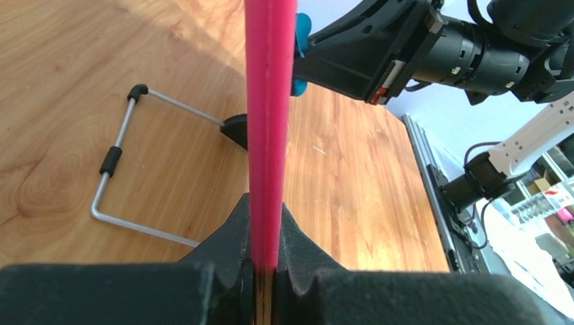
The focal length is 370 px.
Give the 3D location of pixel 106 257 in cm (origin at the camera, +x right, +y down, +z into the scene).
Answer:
(-12.3, 6.5, 24.1)

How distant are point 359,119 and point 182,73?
1.391ft

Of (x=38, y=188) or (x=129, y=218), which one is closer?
(x=38, y=188)

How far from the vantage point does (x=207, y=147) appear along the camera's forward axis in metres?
0.379

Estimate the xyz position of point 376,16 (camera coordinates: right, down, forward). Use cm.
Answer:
(7.1, -11.5, 29.0)

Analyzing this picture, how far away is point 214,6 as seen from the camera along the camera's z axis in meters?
0.597

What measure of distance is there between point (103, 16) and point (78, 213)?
0.806ft

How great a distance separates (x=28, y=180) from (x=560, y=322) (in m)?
1.005

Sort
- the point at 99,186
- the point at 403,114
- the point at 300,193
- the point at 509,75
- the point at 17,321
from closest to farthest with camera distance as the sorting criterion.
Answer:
1. the point at 17,321
2. the point at 99,186
3. the point at 509,75
4. the point at 300,193
5. the point at 403,114

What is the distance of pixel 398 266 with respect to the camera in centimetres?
50.8

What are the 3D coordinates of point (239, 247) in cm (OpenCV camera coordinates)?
(-1.2, 2.1, 8.9)

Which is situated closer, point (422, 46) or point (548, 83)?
point (422, 46)

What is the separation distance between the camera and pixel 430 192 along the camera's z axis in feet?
2.525

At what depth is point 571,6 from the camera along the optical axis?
270 millimetres

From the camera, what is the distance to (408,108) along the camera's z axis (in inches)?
41.19

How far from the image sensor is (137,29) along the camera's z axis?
41.3 centimetres

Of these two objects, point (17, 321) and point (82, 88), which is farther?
point (82, 88)

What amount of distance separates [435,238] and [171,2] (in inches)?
22.84

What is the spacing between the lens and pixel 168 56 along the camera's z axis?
1.393 ft

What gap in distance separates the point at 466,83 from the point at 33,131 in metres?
0.355

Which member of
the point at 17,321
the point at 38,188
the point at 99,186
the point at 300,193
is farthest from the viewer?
the point at 300,193

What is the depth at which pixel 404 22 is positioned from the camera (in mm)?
278

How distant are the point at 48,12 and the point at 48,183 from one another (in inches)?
7.63
